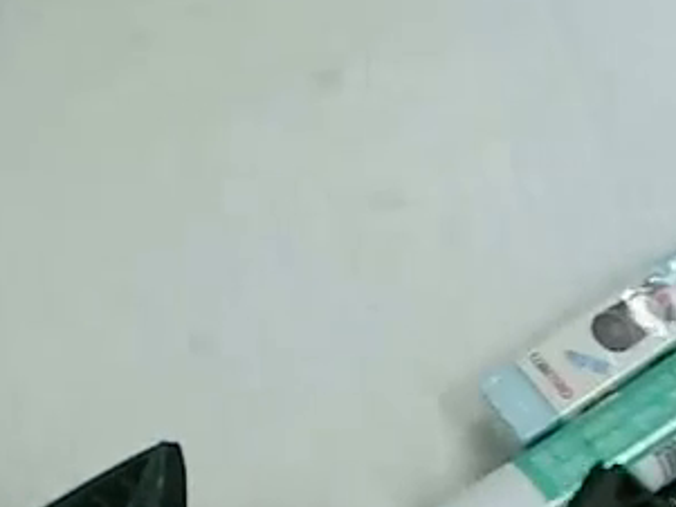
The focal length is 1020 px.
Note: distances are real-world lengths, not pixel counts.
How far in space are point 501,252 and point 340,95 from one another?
0.195ft

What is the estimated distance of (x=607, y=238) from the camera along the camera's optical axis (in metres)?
0.236

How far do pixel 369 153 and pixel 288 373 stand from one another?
0.060 m

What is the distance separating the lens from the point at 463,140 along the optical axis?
0.251 m

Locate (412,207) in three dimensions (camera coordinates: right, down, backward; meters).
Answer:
(0.017, -0.011, -0.245)

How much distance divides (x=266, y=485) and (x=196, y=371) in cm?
3.2

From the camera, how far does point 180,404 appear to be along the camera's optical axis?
8.99 inches

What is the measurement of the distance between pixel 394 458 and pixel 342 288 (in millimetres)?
42

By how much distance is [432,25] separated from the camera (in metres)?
0.267

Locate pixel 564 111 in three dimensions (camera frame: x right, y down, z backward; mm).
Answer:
(52, -33, -250)

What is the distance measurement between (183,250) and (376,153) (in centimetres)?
5.3

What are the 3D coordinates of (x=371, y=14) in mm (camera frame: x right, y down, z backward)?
(8, -62, -272)

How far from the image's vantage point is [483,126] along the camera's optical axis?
252mm

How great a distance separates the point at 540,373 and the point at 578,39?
3.47 inches

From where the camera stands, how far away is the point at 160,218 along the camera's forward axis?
253 millimetres

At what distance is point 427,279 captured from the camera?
0.236 meters

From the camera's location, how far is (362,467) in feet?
0.711

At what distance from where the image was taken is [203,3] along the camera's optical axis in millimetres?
284
